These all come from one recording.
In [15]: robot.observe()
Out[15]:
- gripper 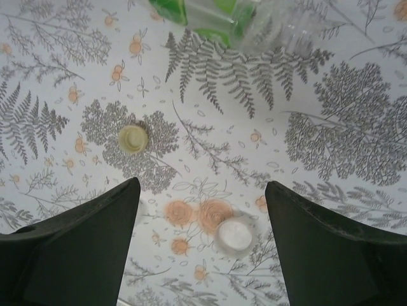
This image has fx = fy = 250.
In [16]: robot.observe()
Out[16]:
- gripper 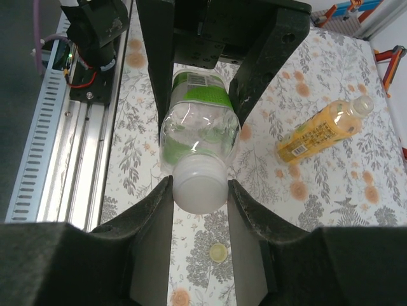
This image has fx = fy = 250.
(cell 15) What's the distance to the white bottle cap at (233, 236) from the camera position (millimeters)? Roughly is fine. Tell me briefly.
Roughly 262 mm.
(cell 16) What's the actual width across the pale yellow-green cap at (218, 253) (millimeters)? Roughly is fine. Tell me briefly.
The pale yellow-green cap at (218, 253): about 32 mm.
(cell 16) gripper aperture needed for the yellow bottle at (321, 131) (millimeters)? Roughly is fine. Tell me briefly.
Maybe 59 mm.
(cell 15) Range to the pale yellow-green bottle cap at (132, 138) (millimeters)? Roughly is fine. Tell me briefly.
Close to 276 mm.
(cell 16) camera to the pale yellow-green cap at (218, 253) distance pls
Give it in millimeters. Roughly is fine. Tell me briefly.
Estimated at 434 mm.
